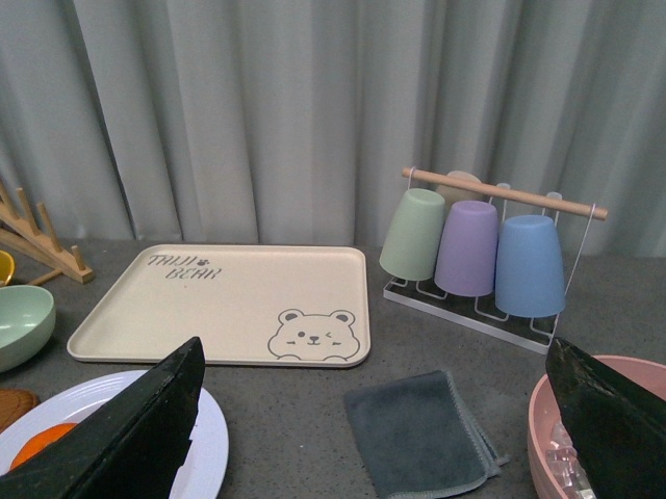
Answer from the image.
[request] Distance of the spot at x=465, y=451 from the lens? Use millimeters.
[reply] around 386 millimeters
[request] The spot at x=582, y=397 nearer to the lens than the spot at x=129, y=308? Write 1 for yes and 0 for no.
[reply] 1
[request] How far does the spot at x=258, y=185 lie from the point of view of this shot? Use millimeters.
[reply] around 707 millimeters
[request] What's the depth to the spot at x=216, y=335? Use millimeters.
[reply] around 542 millimeters
[request] How much distance lies between the spot at x=465, y=451 and the spot at x=582, y=397, point to point? Use millimeters.
[reply] around 346 millimeters
[request] I'm wondering how far the spot at x=57, y=330 is from the spot at x=626, y=33. Use millimeters.
[reply] around 894 millimeters
[request] Guess how far the spot at x=57, y=330 is from the lens. Use millimeters.
[reply] around 558 millimeters
